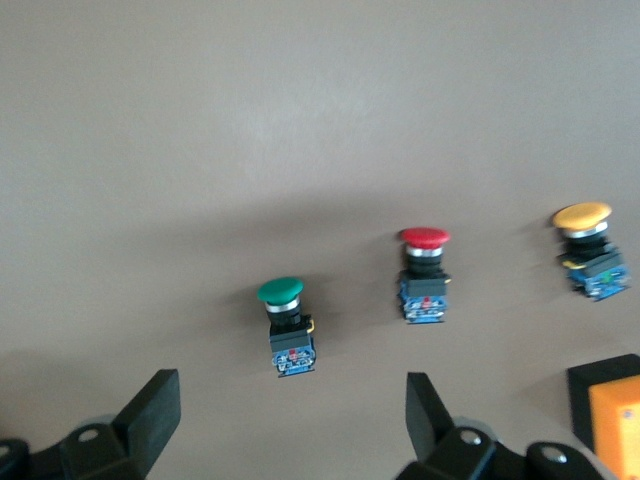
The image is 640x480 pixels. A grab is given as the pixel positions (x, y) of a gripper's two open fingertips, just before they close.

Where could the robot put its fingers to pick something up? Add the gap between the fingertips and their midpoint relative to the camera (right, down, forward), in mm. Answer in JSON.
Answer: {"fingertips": [[257, 330], [324, 316]], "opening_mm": 60, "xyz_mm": [-28, 72, 342]}

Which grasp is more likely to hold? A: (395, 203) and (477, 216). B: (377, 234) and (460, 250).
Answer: B

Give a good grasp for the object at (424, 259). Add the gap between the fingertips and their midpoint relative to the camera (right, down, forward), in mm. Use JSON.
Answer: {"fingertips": [[388, 273], [453, 273]], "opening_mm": 59, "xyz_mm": [87, 28, 340]}

